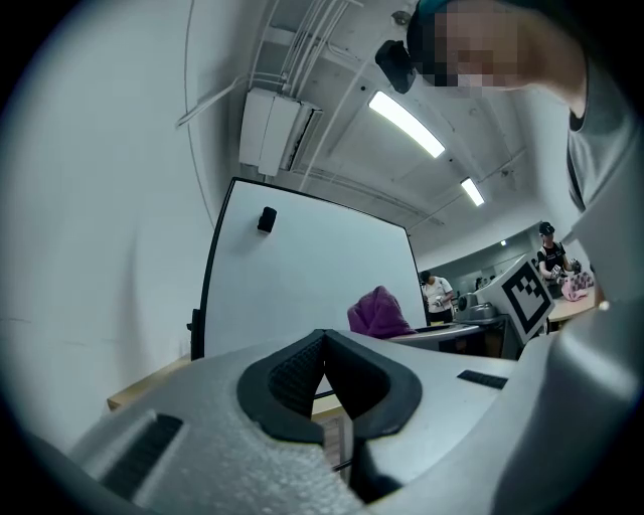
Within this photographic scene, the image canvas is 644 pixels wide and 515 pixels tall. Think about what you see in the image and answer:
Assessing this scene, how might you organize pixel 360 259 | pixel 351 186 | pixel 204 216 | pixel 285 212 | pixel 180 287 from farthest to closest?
pixel 351 186 → pixel 204 216 → pixel 180 287 → pixel 360 259 → pixel 285 212

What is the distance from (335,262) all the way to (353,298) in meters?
0.181

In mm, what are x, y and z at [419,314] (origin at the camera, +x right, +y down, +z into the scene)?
(618, 373, 832)

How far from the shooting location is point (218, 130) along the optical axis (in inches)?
42.51

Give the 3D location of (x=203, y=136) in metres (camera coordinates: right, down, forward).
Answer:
(-0.923, -0.939, 0.825)

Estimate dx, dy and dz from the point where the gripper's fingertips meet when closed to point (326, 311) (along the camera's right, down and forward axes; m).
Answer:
(0.011, 0.164, 0.462)

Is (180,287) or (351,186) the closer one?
(180,287)

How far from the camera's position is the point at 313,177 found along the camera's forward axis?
243.8cm

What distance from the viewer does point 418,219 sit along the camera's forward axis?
4.080m

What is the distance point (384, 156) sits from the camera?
2186mm

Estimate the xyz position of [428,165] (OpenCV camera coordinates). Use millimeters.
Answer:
(1996, -1695, 2258)

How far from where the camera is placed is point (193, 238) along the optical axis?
108.4cm

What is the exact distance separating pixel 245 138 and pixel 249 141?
55 millimetres

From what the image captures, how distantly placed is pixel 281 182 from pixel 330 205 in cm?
245.9

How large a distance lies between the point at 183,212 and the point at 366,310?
51.03 inches

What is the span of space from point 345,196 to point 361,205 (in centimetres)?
55.4

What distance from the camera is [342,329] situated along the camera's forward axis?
0.574 meters

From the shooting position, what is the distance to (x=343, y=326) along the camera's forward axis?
58.2 cm

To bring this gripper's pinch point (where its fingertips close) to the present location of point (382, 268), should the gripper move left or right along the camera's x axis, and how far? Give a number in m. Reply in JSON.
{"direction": "right", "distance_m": 0.333}

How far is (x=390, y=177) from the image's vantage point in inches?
103.59

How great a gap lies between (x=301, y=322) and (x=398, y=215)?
4.345 metres

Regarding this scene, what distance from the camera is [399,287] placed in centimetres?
82.9

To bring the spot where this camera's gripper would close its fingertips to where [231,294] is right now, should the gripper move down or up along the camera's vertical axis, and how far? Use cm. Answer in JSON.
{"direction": "down", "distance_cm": 7.2}

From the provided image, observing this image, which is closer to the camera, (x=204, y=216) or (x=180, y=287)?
(x=180, y=287)

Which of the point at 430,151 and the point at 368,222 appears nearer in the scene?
the point at 368,222

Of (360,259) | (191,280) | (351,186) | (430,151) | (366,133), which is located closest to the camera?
(360,259)

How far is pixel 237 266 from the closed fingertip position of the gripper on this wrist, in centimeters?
47.4
